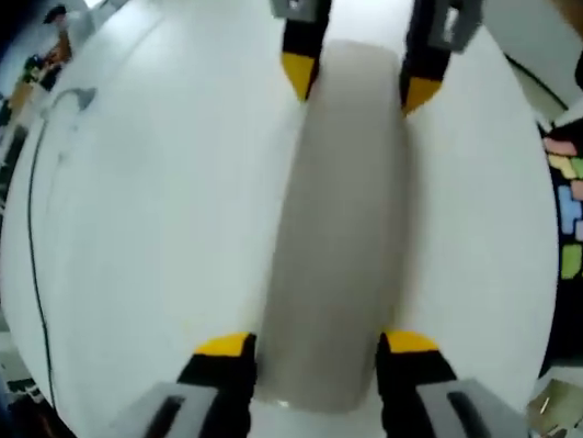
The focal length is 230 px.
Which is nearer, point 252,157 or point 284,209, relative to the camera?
point 284,209

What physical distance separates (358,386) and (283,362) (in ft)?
0.120

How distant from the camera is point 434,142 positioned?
13.5cm

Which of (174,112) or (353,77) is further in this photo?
(174,112)

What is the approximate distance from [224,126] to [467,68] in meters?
0.257

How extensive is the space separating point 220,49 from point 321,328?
0.836 feet

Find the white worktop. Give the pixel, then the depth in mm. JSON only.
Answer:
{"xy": [147, 224], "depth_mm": 142}

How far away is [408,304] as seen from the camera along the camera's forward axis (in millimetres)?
113

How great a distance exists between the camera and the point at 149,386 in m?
0.113

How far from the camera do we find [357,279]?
9.2 cm

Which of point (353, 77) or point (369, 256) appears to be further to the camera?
point (353, 77)

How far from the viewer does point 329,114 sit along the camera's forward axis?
114mm

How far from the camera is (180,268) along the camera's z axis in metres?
0.132

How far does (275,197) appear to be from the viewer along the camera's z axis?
136 millimetres

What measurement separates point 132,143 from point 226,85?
9.9cm

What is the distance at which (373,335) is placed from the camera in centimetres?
8.7

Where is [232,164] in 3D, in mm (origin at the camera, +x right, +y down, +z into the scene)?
(-39, -36, 145)

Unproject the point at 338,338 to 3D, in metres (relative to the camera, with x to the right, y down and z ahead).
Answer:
(0.019, 0.050, 0.086)
